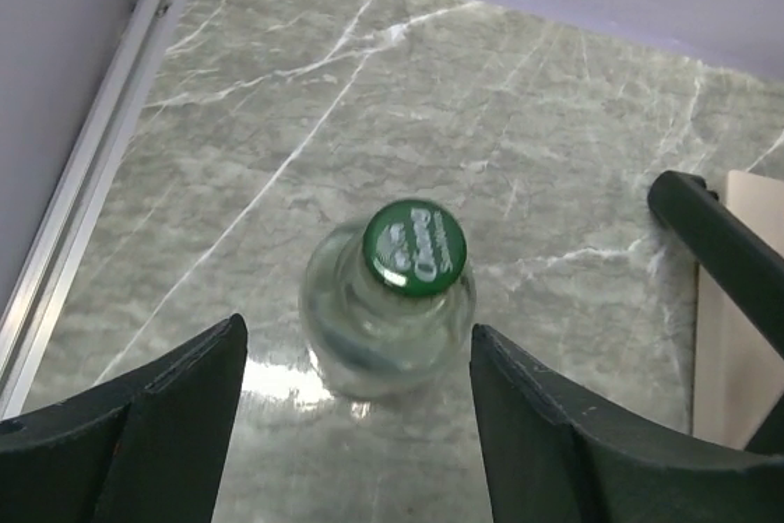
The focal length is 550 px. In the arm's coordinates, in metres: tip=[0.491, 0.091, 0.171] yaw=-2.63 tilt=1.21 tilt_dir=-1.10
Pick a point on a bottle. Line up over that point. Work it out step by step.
Bottle: at (387, 291)
Spot straight below the gripper: (350, 354)
Gap right in the image: about 0.007 m
Gap up in the image: about 0.009 m
Image right, in the arm's axes = (cos(yaw), sin(yaw)) = (cos(-2.63), sin(-2.63)) = (-0.872, -0.490)
Image up, in the arm's axes = (-sin(yaw), cos(yaw)) = (0.490, -0.872)
Move = gap right * image right + gap up * image up = 0.007 * (-0.872, -0.490) + 0.009 * (0.490, -0.872) = (-0.002, -0.011) m
Goal = tip + move = (0.491, 0.091) + (-0.002, -0.011) = (0.489, 0.080) m
Distance to move = sqrt((-0.002)^2 + (-0.011)^2) = 0.011 m
Lined up already (within 0.02 m)? 0.011 < 0.02, so yes
